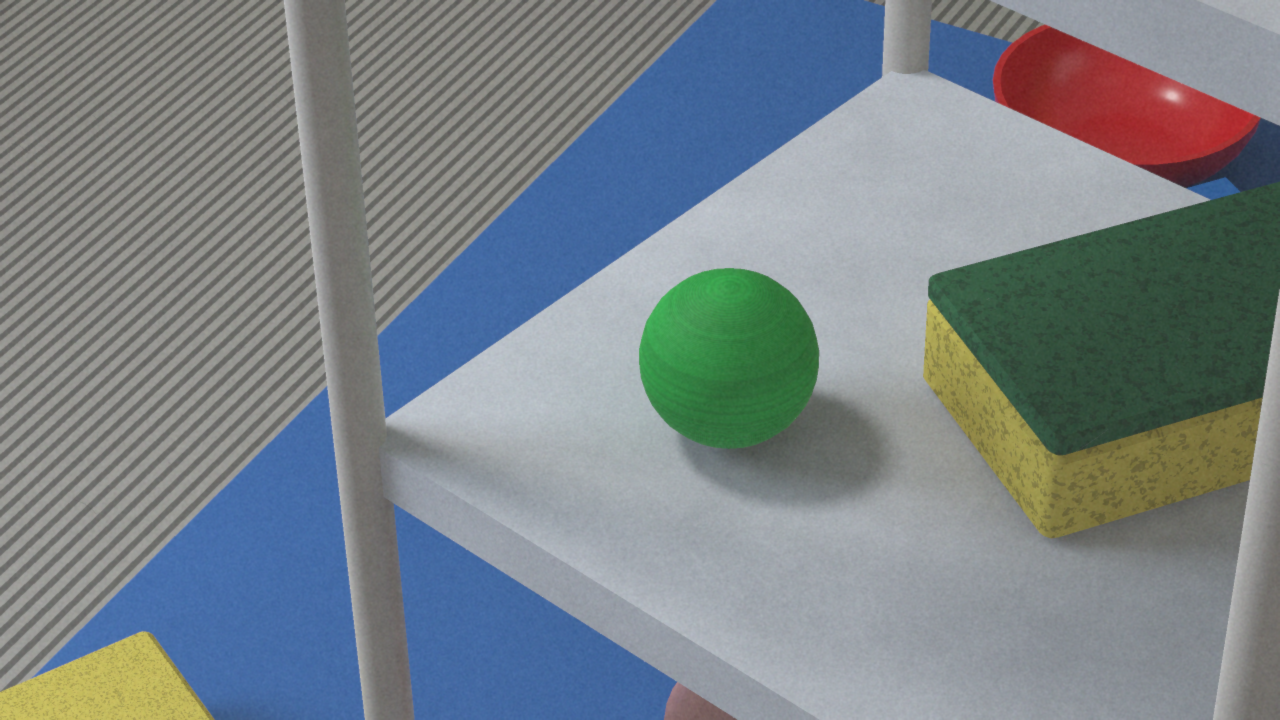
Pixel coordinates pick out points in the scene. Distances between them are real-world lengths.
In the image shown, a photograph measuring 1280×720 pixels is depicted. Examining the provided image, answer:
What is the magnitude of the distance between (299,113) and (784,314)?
122 mm

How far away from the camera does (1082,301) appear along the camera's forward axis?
0.68 metres

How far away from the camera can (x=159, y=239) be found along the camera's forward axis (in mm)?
2252

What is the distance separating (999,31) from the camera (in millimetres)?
2458

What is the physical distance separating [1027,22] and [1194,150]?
1319mm

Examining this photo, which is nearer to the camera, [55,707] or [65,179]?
[55,707]

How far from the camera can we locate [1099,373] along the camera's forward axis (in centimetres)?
66.3

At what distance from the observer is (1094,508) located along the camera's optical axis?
66.4cm

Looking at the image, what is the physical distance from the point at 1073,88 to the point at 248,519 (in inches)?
15.76

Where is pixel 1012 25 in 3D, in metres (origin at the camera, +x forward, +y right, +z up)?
(2.465, 0.317, 0.285)

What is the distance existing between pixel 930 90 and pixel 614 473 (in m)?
0.18

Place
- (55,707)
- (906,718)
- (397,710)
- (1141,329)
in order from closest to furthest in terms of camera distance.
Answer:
(906,718), (1141,329), (397,710), (55,707)

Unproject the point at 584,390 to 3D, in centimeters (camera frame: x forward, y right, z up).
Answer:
(71.2, -1.4, -0.7)

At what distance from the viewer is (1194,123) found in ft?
3.87

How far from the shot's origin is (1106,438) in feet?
2.14

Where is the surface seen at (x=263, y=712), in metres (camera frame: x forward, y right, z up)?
(0.943, -0.123, -0.115)

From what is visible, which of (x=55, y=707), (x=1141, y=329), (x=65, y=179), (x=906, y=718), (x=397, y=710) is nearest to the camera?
(x=906, y=718)

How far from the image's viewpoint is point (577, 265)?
1.12 metres

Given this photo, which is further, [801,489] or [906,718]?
[801,489]

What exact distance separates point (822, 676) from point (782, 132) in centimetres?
58.0

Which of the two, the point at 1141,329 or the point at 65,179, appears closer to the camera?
the point at 1141,329

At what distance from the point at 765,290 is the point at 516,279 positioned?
1.476ft

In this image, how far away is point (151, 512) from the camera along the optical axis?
200.8 centimetres
